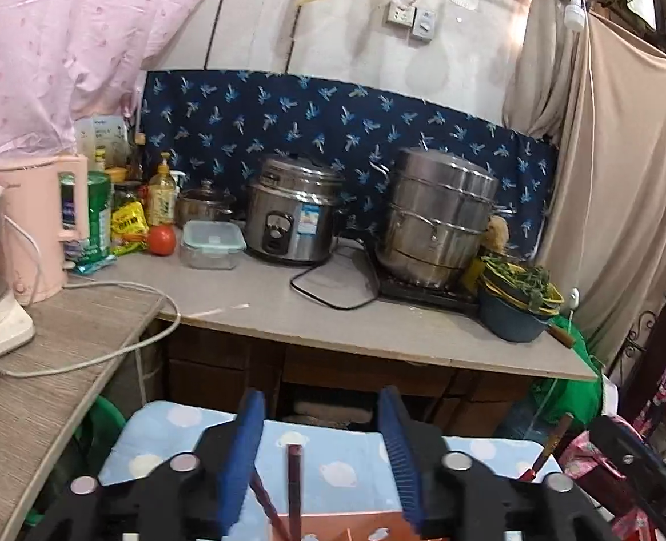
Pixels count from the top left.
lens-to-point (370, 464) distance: 16.4 in
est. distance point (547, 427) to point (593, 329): 21.5 in
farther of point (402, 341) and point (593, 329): Point (593, 329)
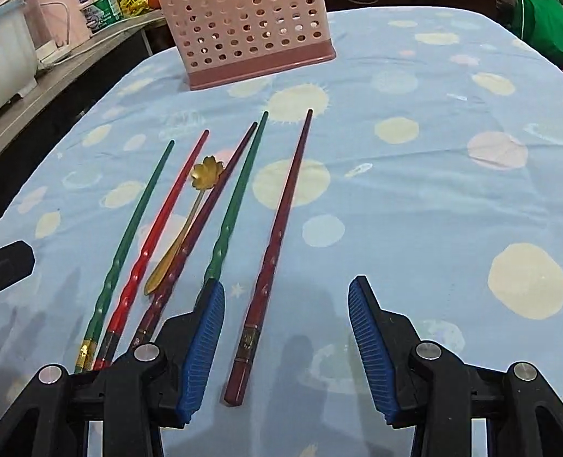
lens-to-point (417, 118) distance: 9.7 in
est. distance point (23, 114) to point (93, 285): 13.9 in
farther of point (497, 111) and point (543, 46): Point (543, 46)
